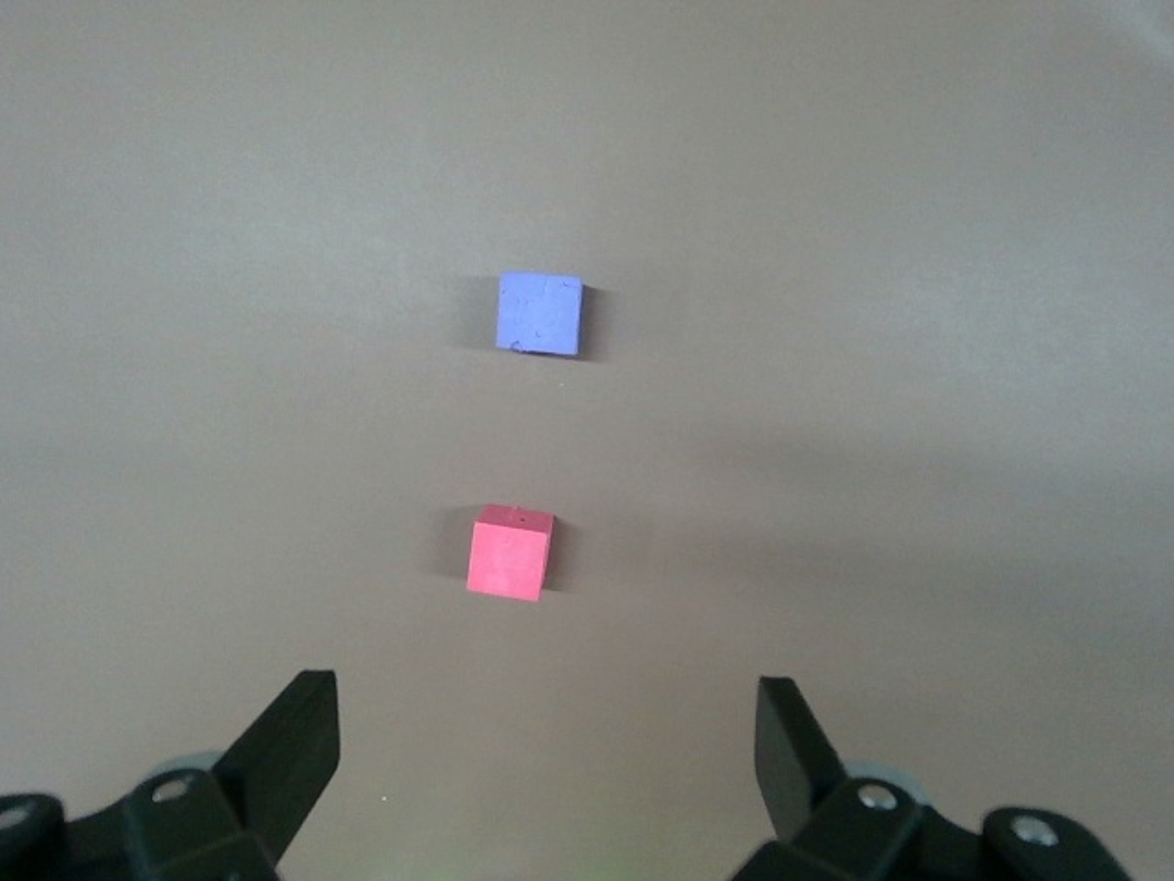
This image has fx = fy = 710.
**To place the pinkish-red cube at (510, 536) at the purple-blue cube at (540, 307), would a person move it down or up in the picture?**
Up

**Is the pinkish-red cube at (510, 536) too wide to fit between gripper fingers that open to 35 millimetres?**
Yes

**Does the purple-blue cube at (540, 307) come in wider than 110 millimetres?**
No

